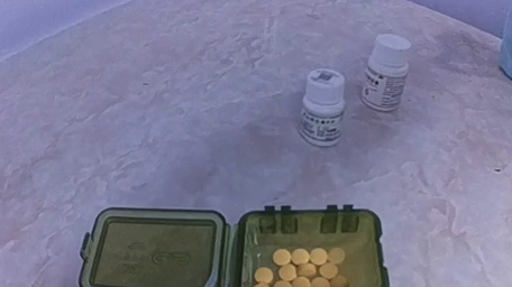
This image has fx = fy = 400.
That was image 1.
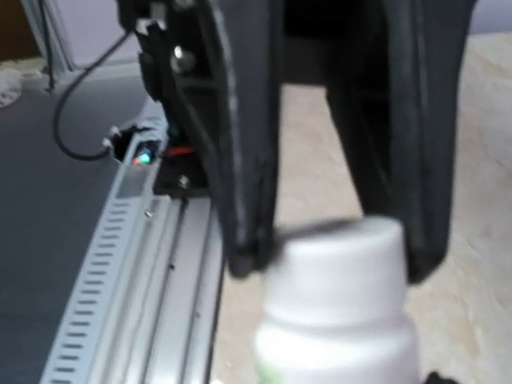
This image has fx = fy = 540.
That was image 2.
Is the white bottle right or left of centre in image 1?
right
